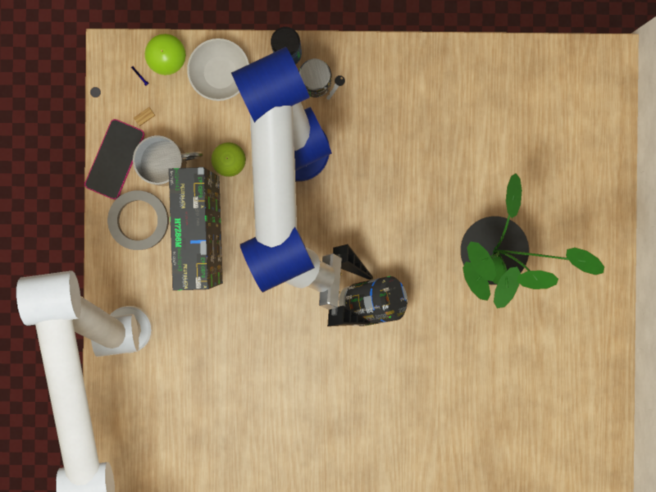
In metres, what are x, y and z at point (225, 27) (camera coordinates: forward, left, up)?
(3.092, 0.271, 0.575)

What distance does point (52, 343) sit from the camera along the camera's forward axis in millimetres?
1626

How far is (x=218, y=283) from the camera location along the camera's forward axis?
7.001 feet

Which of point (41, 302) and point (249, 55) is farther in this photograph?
point (249, 55)

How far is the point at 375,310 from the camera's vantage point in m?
2.086

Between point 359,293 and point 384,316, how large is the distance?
0.211ft

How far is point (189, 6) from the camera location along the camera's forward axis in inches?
121.74

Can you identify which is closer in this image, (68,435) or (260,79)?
(68,435)

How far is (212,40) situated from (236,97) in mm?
115

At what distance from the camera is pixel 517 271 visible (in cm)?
199.1

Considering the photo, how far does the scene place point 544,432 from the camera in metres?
2.222

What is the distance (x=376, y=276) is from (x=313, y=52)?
440mm

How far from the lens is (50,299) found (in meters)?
1.594

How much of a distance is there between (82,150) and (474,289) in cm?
144.2

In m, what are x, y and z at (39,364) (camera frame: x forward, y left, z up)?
(3.096, 0.760, -0.312)

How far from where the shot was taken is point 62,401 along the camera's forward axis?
65.46 inches

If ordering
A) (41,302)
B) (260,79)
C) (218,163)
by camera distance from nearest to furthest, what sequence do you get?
(41,302) < (260,79) < (218,163)
